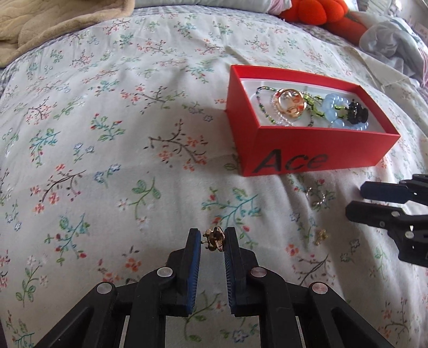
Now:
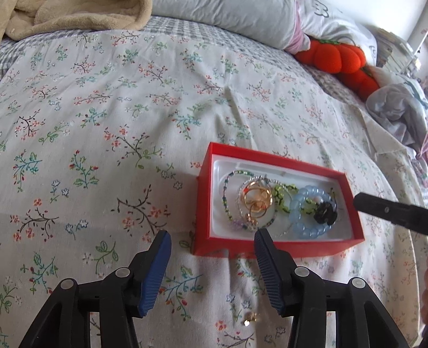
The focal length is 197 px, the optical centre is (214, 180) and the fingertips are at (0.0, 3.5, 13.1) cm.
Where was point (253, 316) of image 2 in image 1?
[322, 233]
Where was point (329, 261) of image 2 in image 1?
[374, 172]
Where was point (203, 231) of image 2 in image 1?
[250, 131]
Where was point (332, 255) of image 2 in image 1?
[374, 165]
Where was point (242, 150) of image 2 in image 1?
[264, 69]
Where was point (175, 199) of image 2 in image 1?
[209, 129]
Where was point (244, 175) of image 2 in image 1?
[272, 91]
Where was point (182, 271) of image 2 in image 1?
[235, 193]
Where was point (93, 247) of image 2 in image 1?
[130, 190]
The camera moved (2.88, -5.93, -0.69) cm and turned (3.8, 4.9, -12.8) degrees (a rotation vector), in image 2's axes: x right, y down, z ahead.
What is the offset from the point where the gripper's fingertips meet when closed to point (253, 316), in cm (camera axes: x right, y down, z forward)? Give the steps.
In image 1: (322, 233)
Lens distortion: too large to triangulate
Depth ≈ 15.6 cm
Right of the camera ≈ 3.8 cm
Down from the camera ≈ 13.2 cm
Offset = (right, down, depth) − fingertips = (3.8, 13.2, 15.6) − (0.0, 3.5, 13.1) = (3.8, 9.7, 2.5) cm
Between the fingers? no
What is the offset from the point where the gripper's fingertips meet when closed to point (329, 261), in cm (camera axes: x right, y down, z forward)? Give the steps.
In image 1: (374, 172)
Lens distortion: too large to triangulate
Depth ≈ 20.5 cm
Right of the camera ≈ 14.7 cm
Down from the camera ≈ 10.4 cm
Offset = (right, down, depth) − fingertips = (14.7, 10.4, 20.5) − (0.0, 3.5, 13.1) = (14.7, 6.9, 7.4) cm
Between the fingers? no
